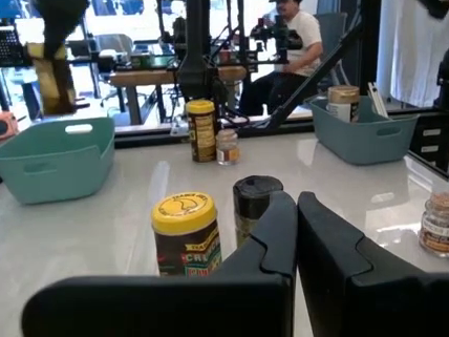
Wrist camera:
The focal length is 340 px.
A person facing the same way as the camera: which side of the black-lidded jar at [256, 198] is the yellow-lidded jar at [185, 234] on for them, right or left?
left

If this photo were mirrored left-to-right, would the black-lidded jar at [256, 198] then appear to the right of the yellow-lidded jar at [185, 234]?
no

